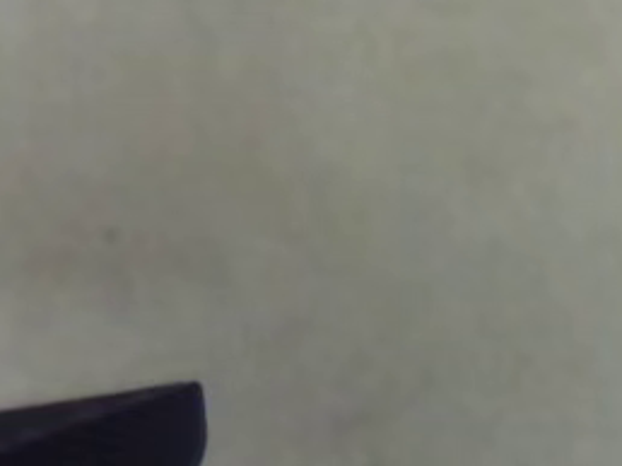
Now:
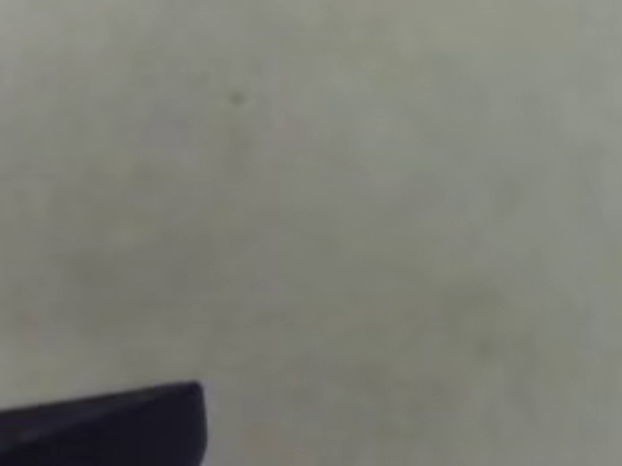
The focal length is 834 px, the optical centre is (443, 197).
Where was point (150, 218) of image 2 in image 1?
[50, 340]
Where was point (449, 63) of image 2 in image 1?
[344, 157]
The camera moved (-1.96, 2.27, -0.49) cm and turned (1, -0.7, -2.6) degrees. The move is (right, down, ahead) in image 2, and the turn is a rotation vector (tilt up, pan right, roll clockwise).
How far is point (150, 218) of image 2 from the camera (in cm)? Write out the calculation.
Match in image 1: (50, 340)
Lens distortion: too large to triangulate
Depth ≈ 15.3 cm
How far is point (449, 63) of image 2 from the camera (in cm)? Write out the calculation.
Match in image 1: (344, 157)
Lens distortion: small
Corrected for the turn = (344, 157) rotated by (-1, 0.7, 2.6) degrees = (356, 167)
Parallax in y = 167 - 63 = 104 px
Pixels from centre = 167 - 197 = -30 px
Depth = (focal length × move down - pixels from centre × move ahead) / parallax = (834 × 2.27 - (-30) × (-0.49)) / 104 = (1893.18 - 14.7) / 104 = 1878.48 / 104 = 18.1 cm
